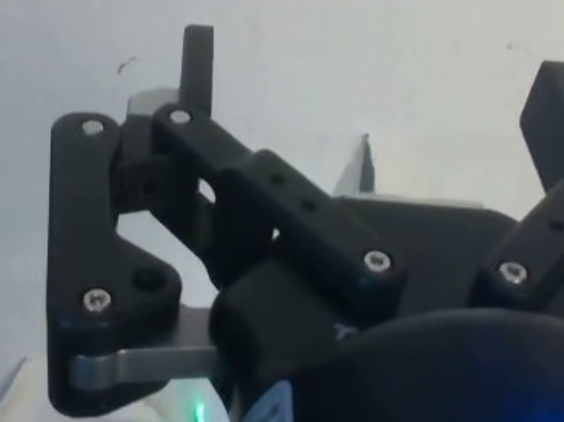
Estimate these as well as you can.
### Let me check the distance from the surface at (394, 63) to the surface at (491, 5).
63 mm.

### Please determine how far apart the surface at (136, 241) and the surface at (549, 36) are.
298 mm.

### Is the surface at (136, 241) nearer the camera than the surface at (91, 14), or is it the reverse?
The surface at (91, 14).

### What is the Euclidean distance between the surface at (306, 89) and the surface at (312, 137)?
37 mm.

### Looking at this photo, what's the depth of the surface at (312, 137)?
588 mm.

